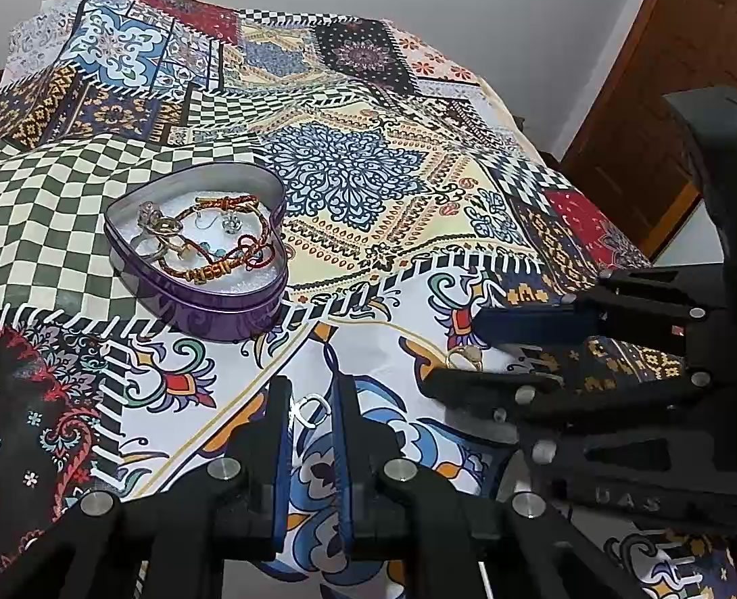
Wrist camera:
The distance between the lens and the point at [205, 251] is 191 millimeters.
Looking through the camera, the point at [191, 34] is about 459 millimeters away.
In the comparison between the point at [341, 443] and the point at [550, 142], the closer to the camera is the point at [341, 443].
